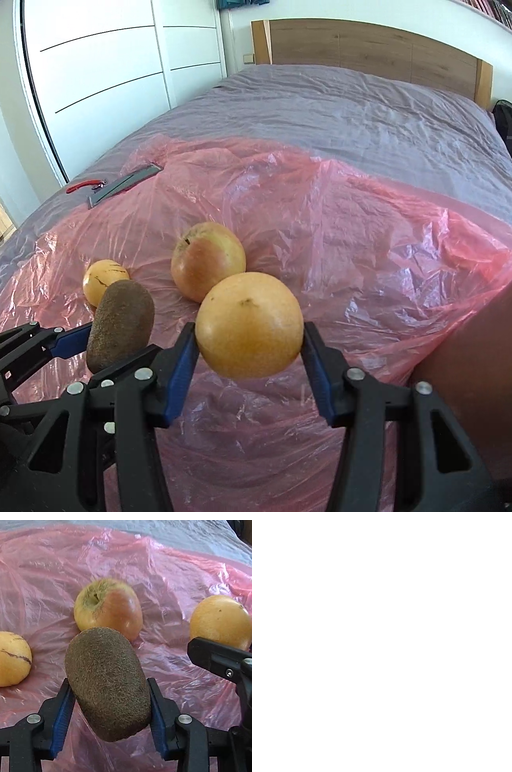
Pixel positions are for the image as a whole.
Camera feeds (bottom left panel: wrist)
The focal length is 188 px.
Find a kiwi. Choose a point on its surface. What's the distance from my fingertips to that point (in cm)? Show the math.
Where the fingertips would meet: at (107, 683), depth ≈ 13.1 cm
Kiwi: at (107, 685), depth ≈ 9.1 cm
Ahead = object depth - fingertip depth = 9.1 - 13.1 = -4.0 cm
Right of the fingertips ≈ 0.0 cm
Down from the fingertips ≈ -1.0 cm
Straight-line distance = √(ahead² + right² + down²) = √((-4.0)² + 0.0² + (-1.0)²) = 4.1 cm
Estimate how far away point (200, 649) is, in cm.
10.7
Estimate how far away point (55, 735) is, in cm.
7.2
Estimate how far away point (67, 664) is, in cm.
10.9
